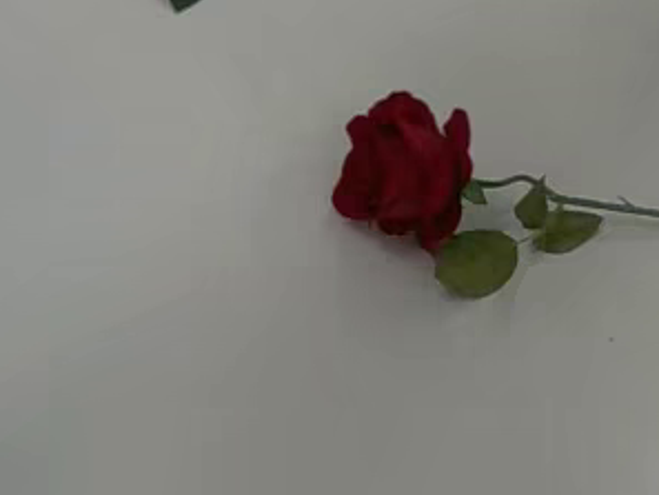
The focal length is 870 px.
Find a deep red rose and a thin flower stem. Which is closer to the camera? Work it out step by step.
Deep red rose: at (396, 165), depth ≈ 49.1 cm
Thin flower stem: at (489, 185), depth ≈ 55.5 cm
Depths: 49.1 < 55.5
Closer to the camera: deep red rose
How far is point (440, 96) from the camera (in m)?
0.630
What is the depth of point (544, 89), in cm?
67.0
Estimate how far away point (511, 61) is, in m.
0.677
